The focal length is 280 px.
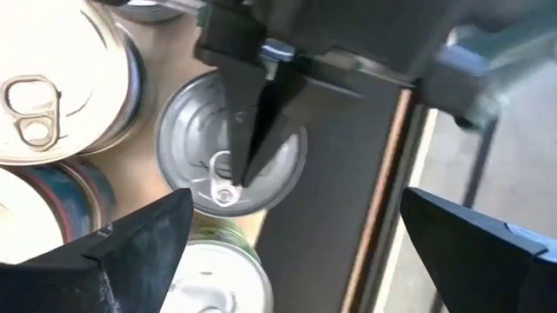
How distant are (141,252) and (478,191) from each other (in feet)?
5.768

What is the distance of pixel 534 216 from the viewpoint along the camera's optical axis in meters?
1.563

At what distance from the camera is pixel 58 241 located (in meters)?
0.142

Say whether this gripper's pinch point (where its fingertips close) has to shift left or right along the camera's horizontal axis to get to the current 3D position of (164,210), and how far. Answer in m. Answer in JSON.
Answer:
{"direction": "left", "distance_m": 0.044}

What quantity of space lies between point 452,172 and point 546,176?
0.648 m

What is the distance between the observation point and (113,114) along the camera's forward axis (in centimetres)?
14.2

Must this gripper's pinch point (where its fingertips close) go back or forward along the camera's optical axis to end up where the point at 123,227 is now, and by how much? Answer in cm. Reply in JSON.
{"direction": "back", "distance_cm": 3.6}

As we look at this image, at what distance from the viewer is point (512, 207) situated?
1517 mm

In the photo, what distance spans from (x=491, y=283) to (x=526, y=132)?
1.938 m

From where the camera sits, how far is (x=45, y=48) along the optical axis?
13.2 centimetres

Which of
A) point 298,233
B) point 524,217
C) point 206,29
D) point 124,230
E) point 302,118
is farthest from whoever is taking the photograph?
point 524,217

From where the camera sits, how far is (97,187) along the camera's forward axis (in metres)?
0.192

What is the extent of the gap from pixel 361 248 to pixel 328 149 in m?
0.119

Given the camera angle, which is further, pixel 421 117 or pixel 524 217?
pixel 524 217

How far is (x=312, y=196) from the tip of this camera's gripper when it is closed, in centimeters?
20.0

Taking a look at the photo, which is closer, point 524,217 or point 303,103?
point 303,103

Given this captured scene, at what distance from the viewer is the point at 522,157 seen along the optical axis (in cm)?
150.9

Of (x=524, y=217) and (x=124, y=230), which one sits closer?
(x=124, y=230)

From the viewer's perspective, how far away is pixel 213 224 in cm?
20.8

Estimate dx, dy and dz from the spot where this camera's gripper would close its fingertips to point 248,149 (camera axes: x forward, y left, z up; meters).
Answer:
(0.043, 0.026, 0.023)

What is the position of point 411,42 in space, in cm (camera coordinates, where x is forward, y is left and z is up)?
(7.6, -3.6, 3.1)

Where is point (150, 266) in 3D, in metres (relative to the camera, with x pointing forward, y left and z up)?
(0.076, 0.034, -0.030)

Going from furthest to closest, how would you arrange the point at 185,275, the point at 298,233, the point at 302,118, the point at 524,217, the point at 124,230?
the point at 524,217 → the point at 298,233 → the point at 185,275 → the point at 302,118 → the point at 124,230

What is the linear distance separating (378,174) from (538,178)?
71.39 inches

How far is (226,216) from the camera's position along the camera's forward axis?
0.568 feet

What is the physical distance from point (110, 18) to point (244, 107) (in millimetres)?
79

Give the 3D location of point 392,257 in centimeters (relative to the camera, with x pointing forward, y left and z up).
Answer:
(32.1, -13.1, -11.5)
